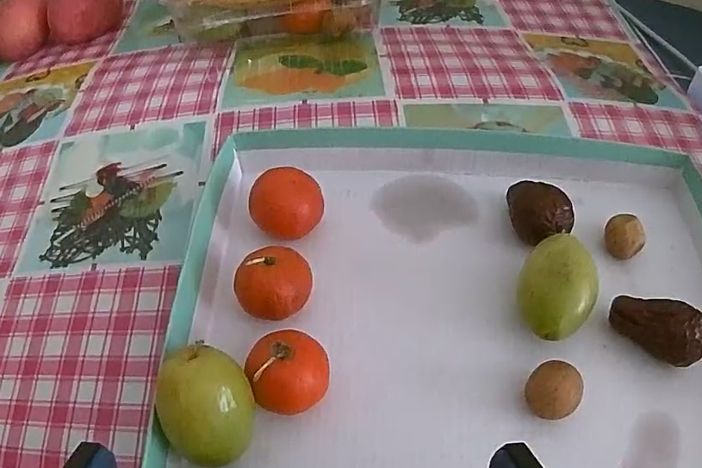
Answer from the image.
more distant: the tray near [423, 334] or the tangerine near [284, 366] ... The tray
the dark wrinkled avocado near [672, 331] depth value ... 19.9 centimetres
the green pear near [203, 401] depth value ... 19.2 centimetres
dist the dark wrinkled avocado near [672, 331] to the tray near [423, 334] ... 12.2 centimetres
